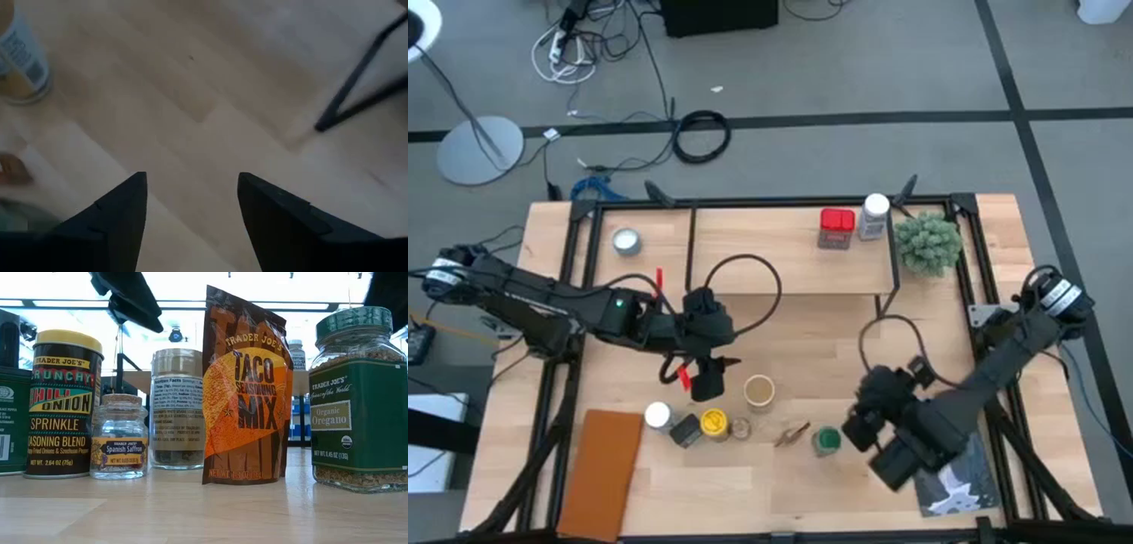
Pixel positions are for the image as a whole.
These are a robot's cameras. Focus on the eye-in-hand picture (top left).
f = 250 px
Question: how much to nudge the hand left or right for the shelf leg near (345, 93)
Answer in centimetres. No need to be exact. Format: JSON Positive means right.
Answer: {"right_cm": 20}

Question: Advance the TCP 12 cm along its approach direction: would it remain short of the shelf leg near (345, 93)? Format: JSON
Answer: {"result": true}

